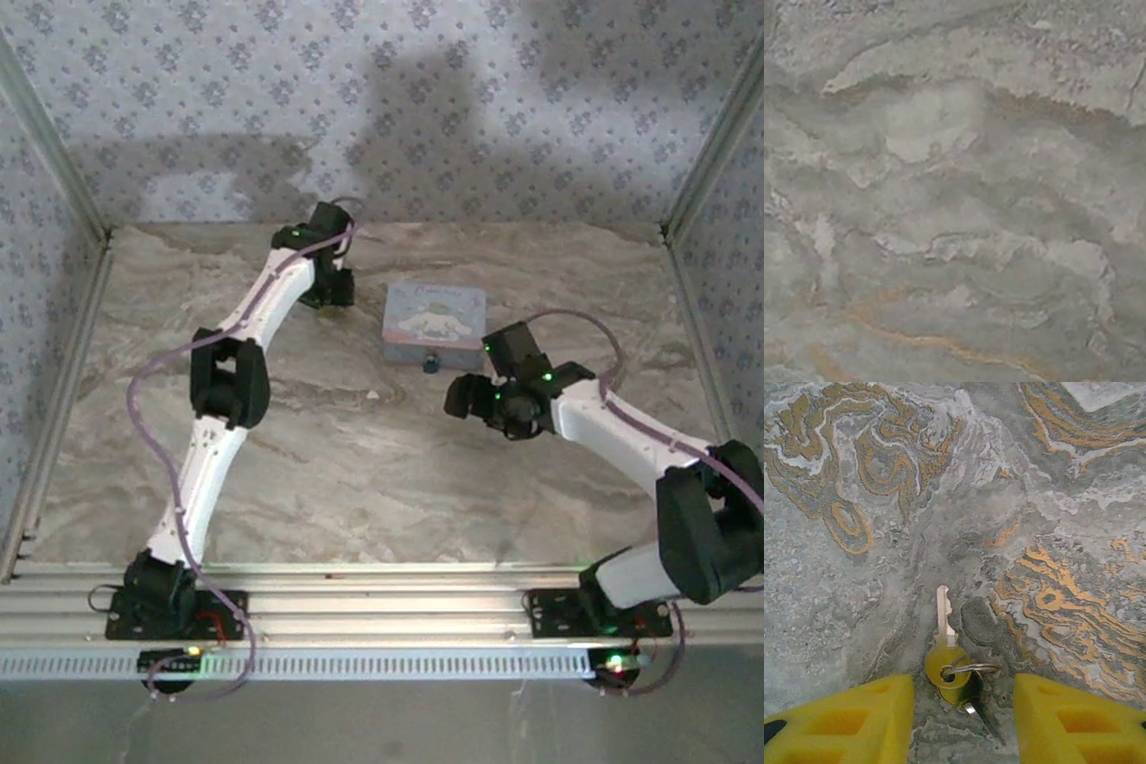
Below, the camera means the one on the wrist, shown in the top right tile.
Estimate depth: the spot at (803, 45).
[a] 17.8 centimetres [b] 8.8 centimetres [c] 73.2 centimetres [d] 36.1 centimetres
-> a
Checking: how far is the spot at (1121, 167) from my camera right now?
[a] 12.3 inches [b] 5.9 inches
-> b
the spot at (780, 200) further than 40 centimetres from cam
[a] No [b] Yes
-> a
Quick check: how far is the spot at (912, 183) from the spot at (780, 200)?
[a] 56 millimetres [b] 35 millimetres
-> b
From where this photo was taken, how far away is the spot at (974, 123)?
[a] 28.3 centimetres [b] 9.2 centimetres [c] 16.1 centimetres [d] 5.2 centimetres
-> c
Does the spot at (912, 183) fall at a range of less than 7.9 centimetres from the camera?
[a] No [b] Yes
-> a
